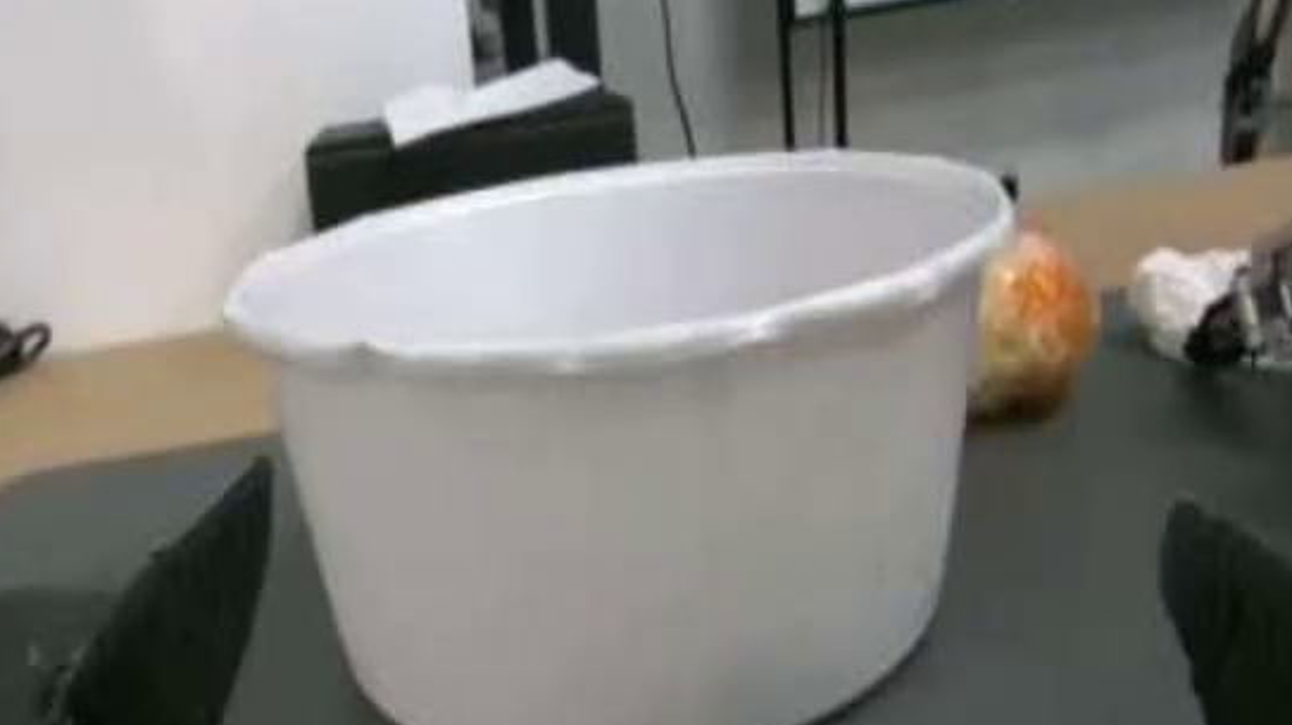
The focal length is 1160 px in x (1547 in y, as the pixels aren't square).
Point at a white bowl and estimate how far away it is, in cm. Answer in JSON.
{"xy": [626, 421], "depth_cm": 25.4}
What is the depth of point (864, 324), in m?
0.266
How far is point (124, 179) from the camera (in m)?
0.769
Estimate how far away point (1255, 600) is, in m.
0.111
